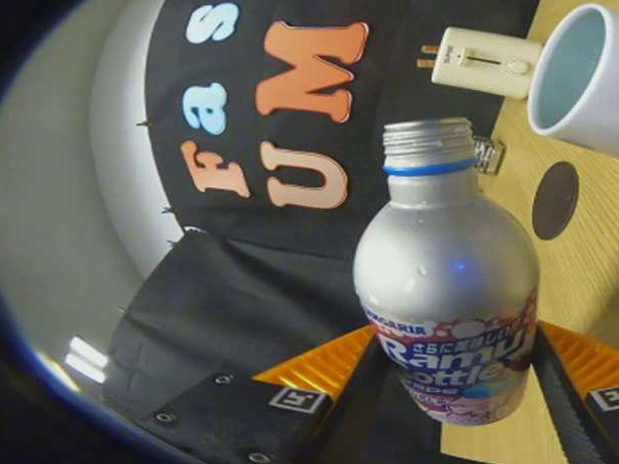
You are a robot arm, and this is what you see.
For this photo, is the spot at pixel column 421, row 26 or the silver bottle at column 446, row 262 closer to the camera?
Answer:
silver bottle at column 446, row 262
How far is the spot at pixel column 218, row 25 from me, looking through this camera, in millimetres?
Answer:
819
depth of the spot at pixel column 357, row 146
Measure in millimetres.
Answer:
976
